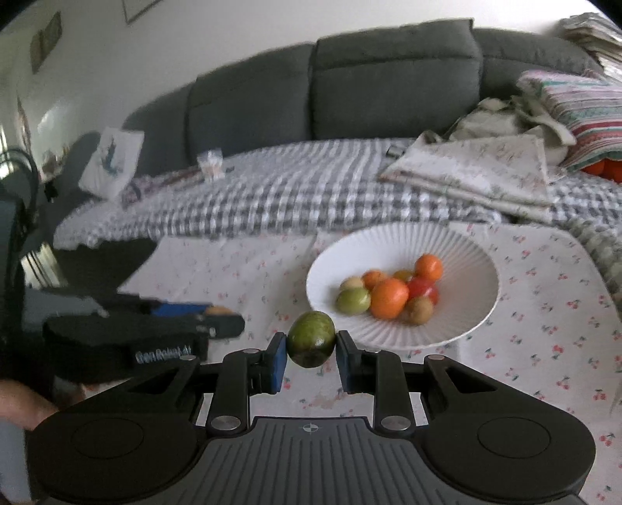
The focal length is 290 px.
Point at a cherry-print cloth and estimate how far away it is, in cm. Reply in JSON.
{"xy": [551, 337], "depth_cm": 21.5}
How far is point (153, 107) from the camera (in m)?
1.17
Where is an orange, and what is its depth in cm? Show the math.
Position in the image: (389, 295)
Opposite edges: (387, 319), (392, 277)
Size in pixels = √((392 - 387)² + (319 - 277)²) = 42 px
Actual size ≈ 4.1 cm
Depth = focal length · actual size / size in pixels = 290 · 4.1 / 42 = 28.3 cm
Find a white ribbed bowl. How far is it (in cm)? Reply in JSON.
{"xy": [389, 248], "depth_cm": 37.6}
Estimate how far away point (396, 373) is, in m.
0.08
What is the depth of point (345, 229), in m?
0.47
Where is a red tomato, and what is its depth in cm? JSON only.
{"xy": [420, 286], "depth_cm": 28.7}
